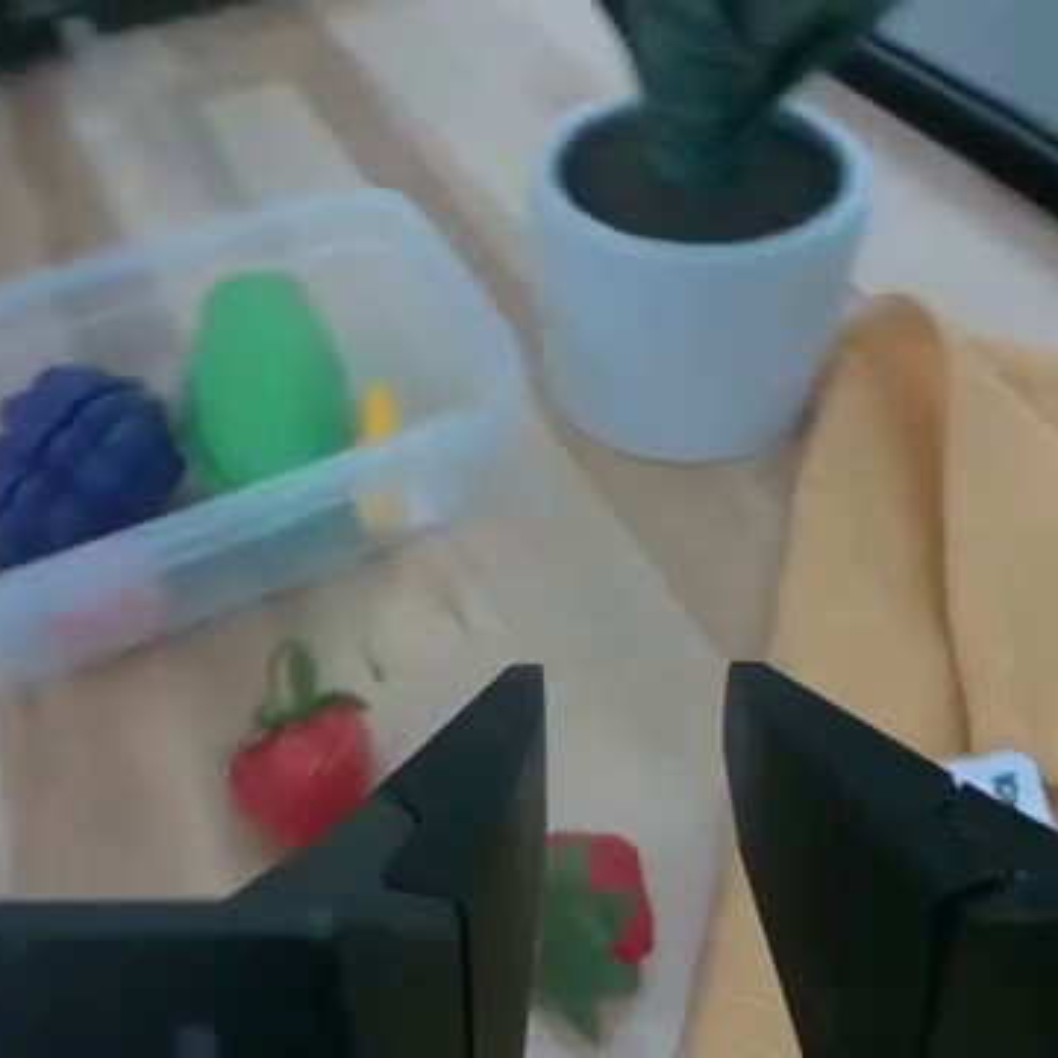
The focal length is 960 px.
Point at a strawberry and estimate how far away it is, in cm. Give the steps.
Pixel: (304, 759)
Edge pixels: (240, 810), (349, 695)
Size in the image = √((349 - 240)² + (810 - 695)²) = 158 px
True size ≈ 3.4 cm
Distance from the camera = focal length × true size / size in the image = 960 × 3.4 / 158 = 20.7 cm
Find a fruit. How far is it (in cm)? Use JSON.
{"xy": [83, 465], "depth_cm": 24.9}
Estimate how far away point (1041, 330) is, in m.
0.331
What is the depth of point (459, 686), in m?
0.248
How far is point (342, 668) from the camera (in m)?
0.253
